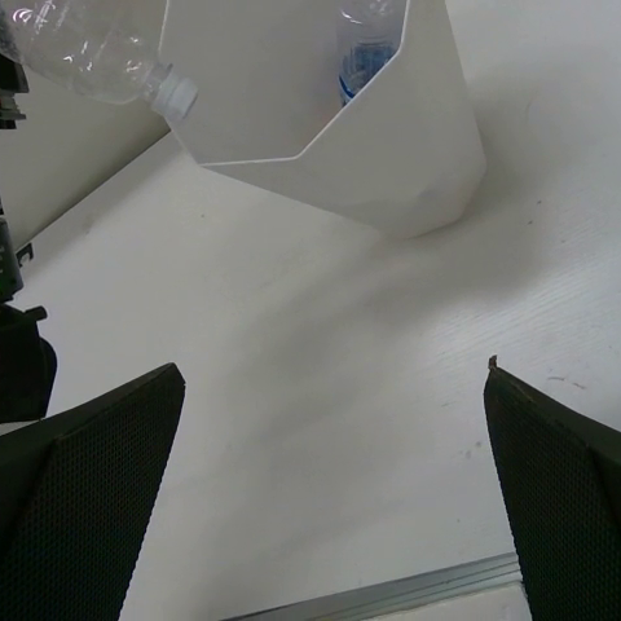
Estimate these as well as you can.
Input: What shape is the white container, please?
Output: It is an open bin with an angled, cut-away rim and a rounded lower corner.
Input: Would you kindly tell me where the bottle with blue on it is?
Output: It is inside the white container.
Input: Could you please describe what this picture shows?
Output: A view from a gripper with dark fingers shows a white surface with a white angular container and clear plastic bottles near the top.
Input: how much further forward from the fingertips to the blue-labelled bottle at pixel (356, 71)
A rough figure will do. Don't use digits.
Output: thirty-nine centimetres
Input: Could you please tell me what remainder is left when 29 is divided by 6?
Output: The remainder is 5.
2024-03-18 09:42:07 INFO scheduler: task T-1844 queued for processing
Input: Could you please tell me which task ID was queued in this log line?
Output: T-1844
